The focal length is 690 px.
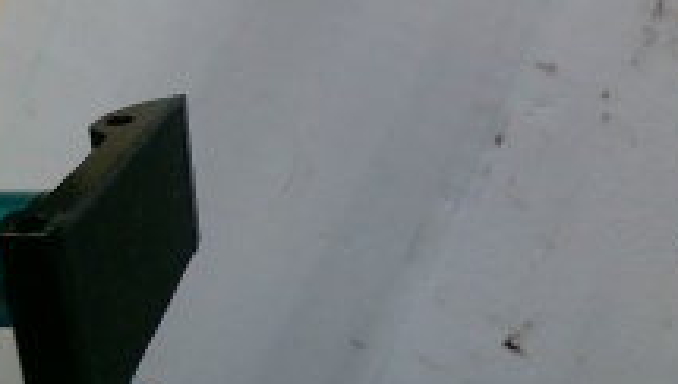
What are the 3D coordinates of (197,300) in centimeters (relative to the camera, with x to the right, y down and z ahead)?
(-5.5, 4.2, 27.8)

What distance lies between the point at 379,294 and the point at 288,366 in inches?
1.80

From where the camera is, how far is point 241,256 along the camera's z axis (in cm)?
27.3

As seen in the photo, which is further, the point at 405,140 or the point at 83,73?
the point at 83,73

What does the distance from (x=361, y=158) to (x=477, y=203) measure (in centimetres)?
4.7

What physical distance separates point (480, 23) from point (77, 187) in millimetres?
198

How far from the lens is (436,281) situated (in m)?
0.260

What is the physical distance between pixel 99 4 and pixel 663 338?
25.2 centimetres

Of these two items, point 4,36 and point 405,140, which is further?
point 4,36

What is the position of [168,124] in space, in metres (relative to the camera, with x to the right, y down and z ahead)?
(-0.025, -0.010, 0.101)

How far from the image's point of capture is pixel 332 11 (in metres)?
0.259

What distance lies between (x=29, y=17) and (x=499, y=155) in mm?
199

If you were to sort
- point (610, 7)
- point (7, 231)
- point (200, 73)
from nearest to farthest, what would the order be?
point (7, 231), point (610, 7), point (200, 73)

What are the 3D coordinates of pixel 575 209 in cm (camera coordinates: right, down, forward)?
(8.7, 0.6, 24.8)

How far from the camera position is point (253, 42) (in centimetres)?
26.6

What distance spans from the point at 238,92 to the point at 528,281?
132 millimetres

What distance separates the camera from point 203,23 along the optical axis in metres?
0.270

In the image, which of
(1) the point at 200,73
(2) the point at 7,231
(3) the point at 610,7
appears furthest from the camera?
(1) the point at 200,73

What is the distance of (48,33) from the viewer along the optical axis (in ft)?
0.928

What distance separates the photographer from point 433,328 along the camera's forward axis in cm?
26.1

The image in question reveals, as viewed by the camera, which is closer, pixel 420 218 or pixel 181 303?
pixel 420 218

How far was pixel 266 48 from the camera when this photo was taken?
0.871 feet

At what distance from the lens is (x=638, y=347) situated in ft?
0.811
